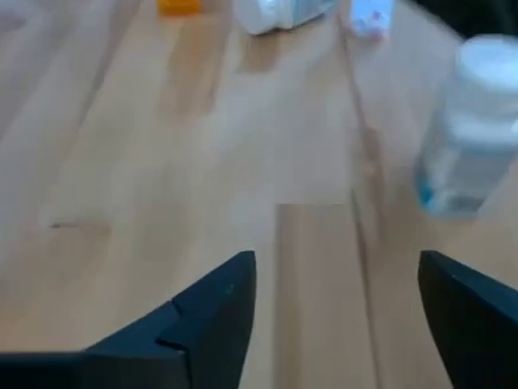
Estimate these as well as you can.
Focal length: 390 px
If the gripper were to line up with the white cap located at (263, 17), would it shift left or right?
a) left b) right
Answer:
a
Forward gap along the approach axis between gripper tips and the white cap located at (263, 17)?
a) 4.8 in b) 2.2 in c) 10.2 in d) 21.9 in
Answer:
c
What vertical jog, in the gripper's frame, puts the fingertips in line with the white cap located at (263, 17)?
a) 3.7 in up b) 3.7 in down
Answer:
a
